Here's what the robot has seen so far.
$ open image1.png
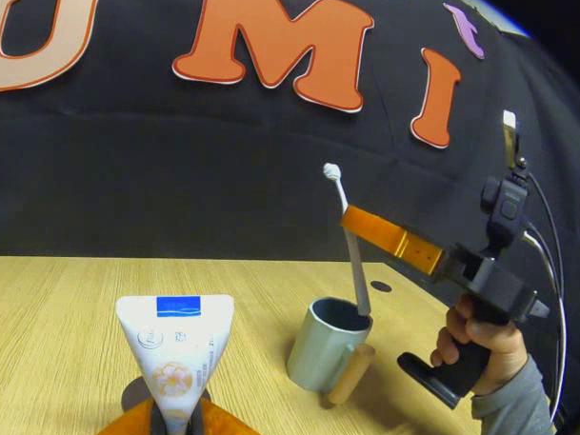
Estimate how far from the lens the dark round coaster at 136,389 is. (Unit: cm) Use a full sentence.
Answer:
The picture puts the dark round coaster at 136,389 at a depth of 23.1 cm.
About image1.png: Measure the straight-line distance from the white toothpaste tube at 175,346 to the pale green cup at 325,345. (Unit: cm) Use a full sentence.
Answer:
The pale green cup at 325,345 lies at a distance from the white toothpaste tube at 175,346 of about 23.2 cm.
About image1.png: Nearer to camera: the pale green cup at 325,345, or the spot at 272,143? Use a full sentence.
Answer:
Weighing the pale green cup at 325,345 against the spot at 272,143 for camera distance, the nearer is the pale green cup at 325,345.
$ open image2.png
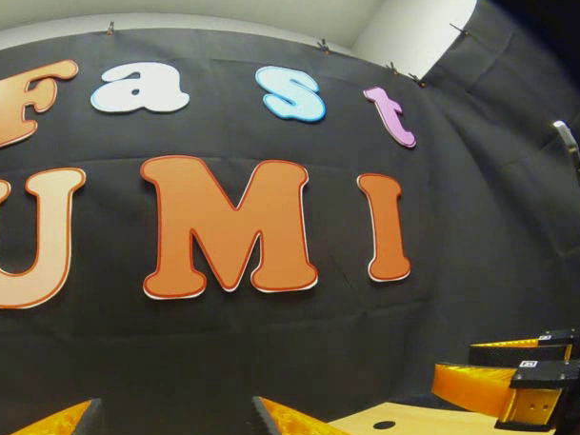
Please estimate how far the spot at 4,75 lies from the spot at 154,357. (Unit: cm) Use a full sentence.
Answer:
Going straight from the spot at 4,75 to the spot at 154,357 covers 95.2 cm.
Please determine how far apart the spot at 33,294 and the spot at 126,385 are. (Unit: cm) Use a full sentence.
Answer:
The spot at 33,294 and the spot at 126,385 sit about 27.6 cm from each other.
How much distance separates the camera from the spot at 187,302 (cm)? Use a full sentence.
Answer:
The depth of the spot at 187,302 is 53.9 cm.
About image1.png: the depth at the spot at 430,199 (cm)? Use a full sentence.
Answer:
The spot at 430,199 sits 82.5 cm from the camera.
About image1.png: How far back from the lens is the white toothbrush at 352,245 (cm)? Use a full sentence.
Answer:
The distance from the camera to the white toothbrush at 352,245 is 30.9 cm.
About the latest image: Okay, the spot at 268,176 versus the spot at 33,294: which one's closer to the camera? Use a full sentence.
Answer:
Of the two, the spot at 268,176 and the spot at 33,294, the one nearest the camera is the spot at 33,294.
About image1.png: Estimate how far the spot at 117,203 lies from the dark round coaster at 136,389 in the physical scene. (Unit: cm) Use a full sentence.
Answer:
From the dark round coaster at 136,389 to the spot at 117,203 it is 46.9 cm.
